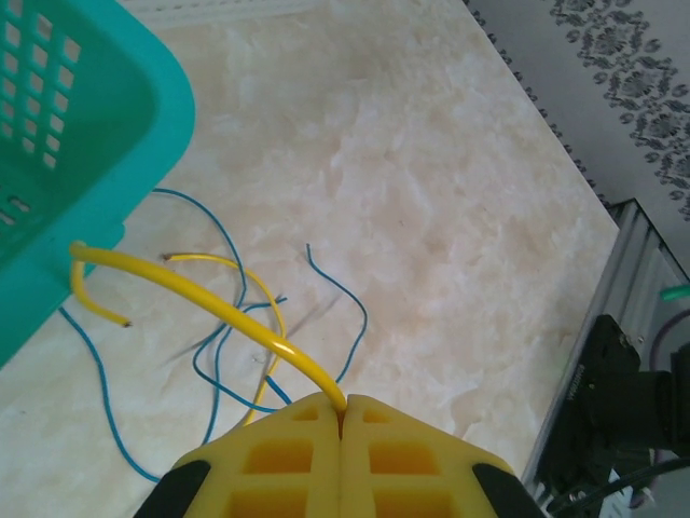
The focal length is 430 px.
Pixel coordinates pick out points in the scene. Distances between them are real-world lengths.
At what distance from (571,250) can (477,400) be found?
22.3 cm

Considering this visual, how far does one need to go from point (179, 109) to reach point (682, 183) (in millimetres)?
606

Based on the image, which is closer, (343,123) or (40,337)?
(40,337)

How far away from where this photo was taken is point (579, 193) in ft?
1.602

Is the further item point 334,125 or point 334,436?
point 334,125

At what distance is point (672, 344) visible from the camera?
50.6cm

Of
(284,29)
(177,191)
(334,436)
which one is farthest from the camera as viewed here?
(284,29)

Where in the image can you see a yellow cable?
[216,308]

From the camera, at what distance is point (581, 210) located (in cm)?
48.0

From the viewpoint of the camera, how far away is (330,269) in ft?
0.941

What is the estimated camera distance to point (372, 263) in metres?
0.307

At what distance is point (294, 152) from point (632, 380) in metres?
0.332

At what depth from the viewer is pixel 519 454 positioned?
33.0 centimetres

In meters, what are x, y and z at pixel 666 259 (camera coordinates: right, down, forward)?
(0.440, -0.004, 0.561)

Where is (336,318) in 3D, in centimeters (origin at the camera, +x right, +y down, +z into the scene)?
(-0.1, 3.7, 27.9)

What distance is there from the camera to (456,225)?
36.4cm

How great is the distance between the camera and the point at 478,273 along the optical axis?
36.2 cm

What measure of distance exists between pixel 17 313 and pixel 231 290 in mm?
141
